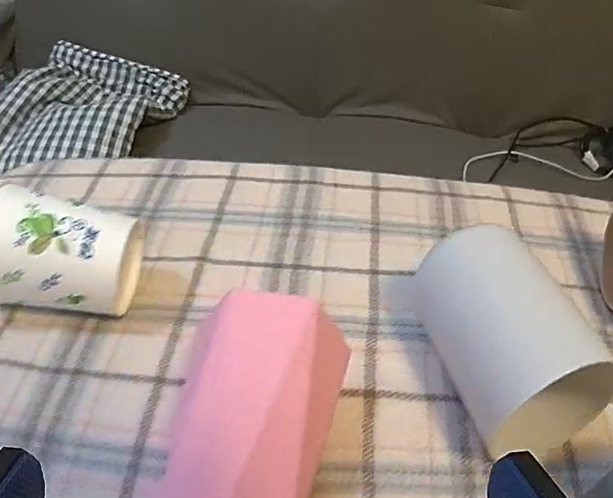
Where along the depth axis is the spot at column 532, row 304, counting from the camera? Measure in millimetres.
~234 mm
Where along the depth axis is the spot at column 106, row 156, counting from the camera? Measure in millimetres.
~756 mm
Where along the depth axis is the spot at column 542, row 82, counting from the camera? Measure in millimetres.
~901 mm
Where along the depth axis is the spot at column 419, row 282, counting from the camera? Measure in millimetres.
~282 mm
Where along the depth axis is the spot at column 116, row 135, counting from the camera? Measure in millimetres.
~771 mm
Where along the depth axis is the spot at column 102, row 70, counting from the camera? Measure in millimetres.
~910 mm
